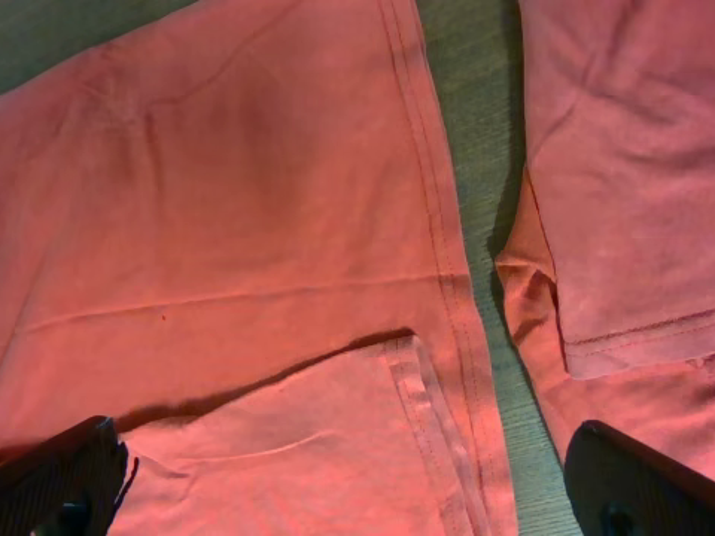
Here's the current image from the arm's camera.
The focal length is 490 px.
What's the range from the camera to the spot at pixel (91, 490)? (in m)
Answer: 0.083
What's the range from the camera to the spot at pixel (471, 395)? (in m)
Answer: 0.238
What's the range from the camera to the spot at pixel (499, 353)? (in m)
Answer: 0.235
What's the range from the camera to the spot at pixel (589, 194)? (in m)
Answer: 0.214
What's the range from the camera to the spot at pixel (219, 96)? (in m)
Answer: 0.250
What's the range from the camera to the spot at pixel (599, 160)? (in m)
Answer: 0.212
